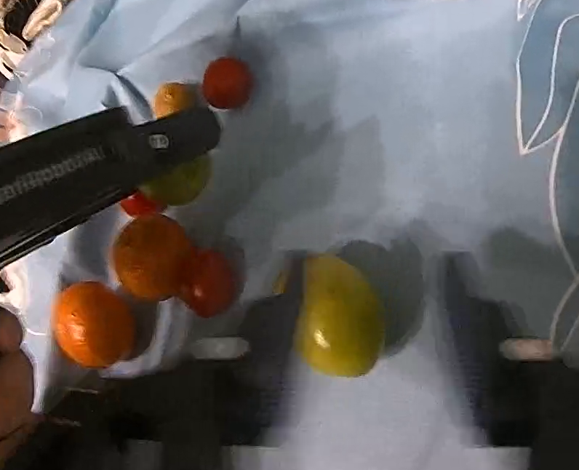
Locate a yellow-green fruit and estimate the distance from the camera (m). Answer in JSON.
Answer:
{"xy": [341, 317], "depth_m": 0.133}

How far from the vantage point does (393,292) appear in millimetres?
160

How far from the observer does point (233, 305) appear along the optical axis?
19.7 centimetres

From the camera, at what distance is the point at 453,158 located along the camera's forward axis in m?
0.16

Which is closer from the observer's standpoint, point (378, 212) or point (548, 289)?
point (548, 289)

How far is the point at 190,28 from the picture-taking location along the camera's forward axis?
0.24 m

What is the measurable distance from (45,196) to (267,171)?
132 millimetres

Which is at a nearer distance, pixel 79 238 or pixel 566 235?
pixel 566 235

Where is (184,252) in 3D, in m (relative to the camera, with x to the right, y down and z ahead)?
(-0.048, 0.009, 0.203)

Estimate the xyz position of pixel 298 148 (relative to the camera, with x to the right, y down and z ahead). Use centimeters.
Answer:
(0.4, -4.0, 20.5)

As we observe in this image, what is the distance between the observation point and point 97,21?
379 millimetres

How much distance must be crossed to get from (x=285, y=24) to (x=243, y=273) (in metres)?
0.12

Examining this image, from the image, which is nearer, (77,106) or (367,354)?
(367,354)

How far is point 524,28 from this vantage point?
0.15 metres

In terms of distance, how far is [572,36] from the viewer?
0.385ft

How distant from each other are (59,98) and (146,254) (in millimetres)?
268

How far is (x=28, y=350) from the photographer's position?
0.29 m

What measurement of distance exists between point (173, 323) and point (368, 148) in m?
0.12
